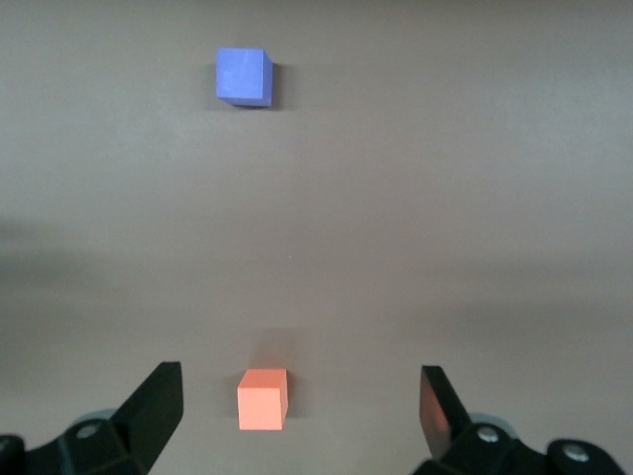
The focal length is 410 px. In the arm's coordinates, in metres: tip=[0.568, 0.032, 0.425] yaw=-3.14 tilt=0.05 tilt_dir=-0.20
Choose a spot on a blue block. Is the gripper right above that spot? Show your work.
Blue block: at (243, 71)
Spot straight below the gripper: (335, 234)
Offset right in the image: about -0.113 m
Offset up in the image: about 0.216 m
Image right, in the arm's axes = (cos(yaw), sin(yaw)) = (cos(-3.14), sin(-3.14)) = (-1.000, -0.002)
Image up, in the arm's axes = (-sin(yaw), cos(yaw)) = (0.002, -1.000)
Move = offset right * image right + offset up * image up = -0.113 * (-1.000, -0.002) + 0.216 * (0.002, -1.000) = (0.113, -0.216) m
Target = tip + move = (0.568, 0.032) + (0.113, -0.216) = (0.681, -0.184) m
Distance to move = sqrt(0.113^2 + (-0.216)^2) = 0.244 m
Lined up (within 0.02 m)? 0.244 >= 0.02, so no
